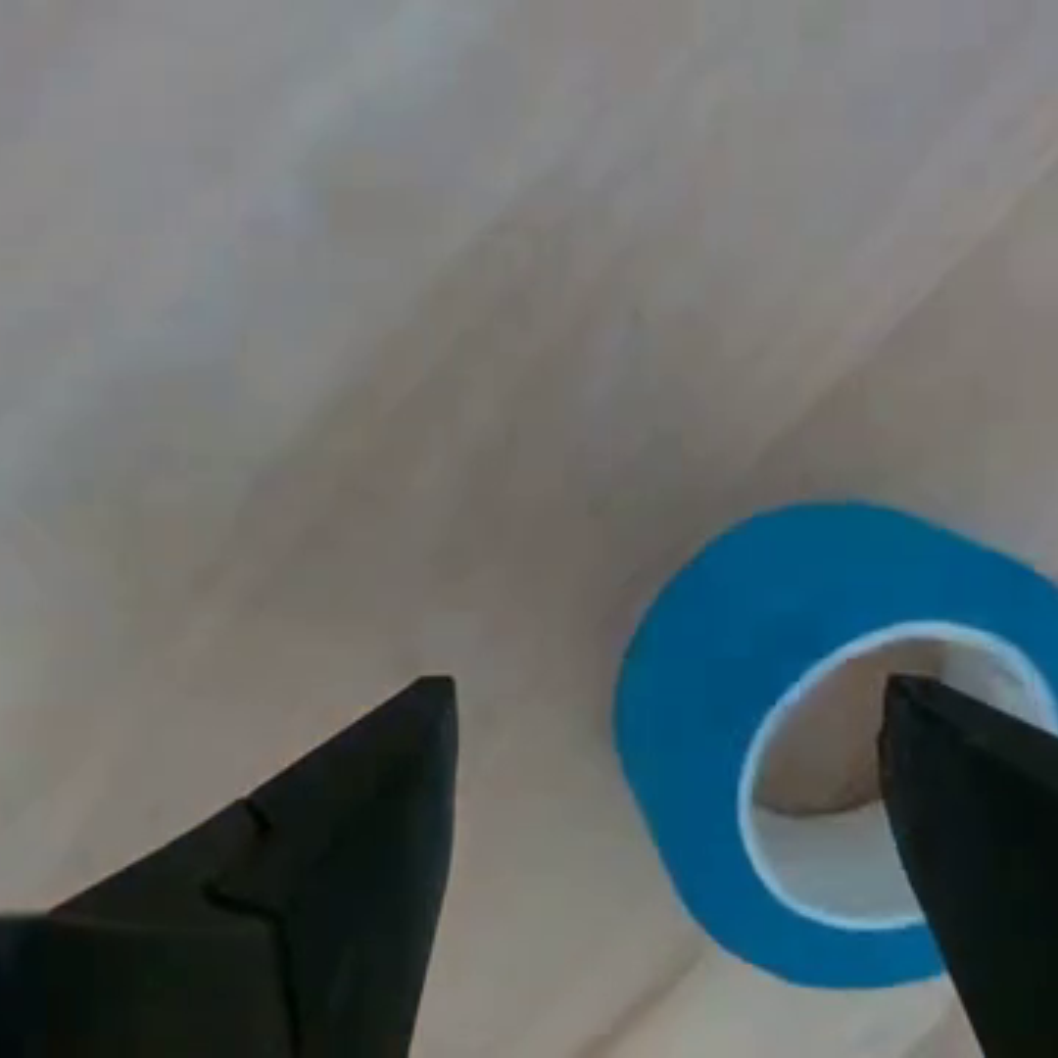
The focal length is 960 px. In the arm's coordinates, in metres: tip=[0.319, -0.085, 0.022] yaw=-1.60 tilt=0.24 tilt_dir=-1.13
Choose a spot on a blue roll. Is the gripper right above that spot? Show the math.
Blue roll: pixel (830, 577)
Going straight down, the gripper lands at: (609, 637)
Error right in the image: about 0.026 m
Error up in the image: about 0.012 m
Image right, in the arm's axes = (cos(yaw), sin(yaw)) = (cos(-1.60), sin(-1.60)) = (-0.029, -1.000)
Image up, in the arm's axes = (-sin(yaw), cos(yaw)) = (1.000, -0.029)
Move = error right * image right + error up * image up = 0.026 * (-0.029, -1.000) + 0.012 * (1.000, -0.029) = (0.011, -0.026) m
Goal = tip + move = (0.319, -0.085) + (0.011, -0.026) = (0.330, -0.111) m
Length of the move = sqrt(0.011^2 + (-0.026)^2) = 0.028 m
Lined up (within 0.02 m)? 0.028 >= 0.02, so no
